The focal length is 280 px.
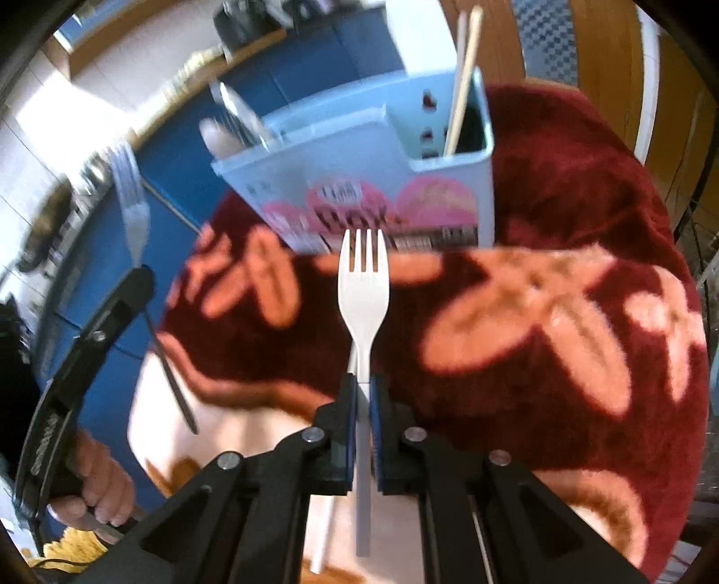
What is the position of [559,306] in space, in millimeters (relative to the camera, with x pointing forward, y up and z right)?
(137, 4, 122)

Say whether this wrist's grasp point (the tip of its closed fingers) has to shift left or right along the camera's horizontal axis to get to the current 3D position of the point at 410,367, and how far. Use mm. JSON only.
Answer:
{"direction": "right", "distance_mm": 29}

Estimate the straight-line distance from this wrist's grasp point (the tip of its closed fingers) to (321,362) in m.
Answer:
0.064

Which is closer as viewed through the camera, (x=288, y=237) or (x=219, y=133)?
(x=219, y=133)

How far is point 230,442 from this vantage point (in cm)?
18.8

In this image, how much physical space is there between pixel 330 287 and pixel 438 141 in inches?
5.47

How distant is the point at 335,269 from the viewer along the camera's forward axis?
218 mm

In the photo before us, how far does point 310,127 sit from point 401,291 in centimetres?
14.9

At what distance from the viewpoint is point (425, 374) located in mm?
156

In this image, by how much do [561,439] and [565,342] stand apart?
55mm

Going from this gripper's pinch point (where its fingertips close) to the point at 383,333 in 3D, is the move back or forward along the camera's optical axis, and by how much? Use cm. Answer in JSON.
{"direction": "forward", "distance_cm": 4.9}

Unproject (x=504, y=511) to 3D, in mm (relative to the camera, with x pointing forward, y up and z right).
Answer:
(45, -47, 34)

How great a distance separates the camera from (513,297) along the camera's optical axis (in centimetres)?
15.2

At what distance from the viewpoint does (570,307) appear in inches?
5.25

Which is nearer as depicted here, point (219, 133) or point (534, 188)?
point (219, 133)

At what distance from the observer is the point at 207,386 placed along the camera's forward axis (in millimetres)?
224

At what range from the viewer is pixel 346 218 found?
18.4 centimetres

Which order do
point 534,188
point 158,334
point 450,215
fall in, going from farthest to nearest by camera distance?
point 158,334 → point 534,188 → point 450,215

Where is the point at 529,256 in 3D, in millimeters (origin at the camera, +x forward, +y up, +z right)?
(158, 37, 113)

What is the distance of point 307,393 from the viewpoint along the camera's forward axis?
0.593 feet

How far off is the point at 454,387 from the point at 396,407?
0.064 m

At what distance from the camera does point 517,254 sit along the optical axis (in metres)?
0.162

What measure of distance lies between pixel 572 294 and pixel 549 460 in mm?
100

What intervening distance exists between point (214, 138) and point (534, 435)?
0.264m

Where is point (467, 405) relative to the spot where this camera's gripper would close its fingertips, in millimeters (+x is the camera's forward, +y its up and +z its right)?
(9, -15, 58)

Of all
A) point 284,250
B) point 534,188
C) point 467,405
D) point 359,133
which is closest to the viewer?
point 359,133

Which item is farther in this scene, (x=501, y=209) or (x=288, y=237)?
(x=288, y=237)
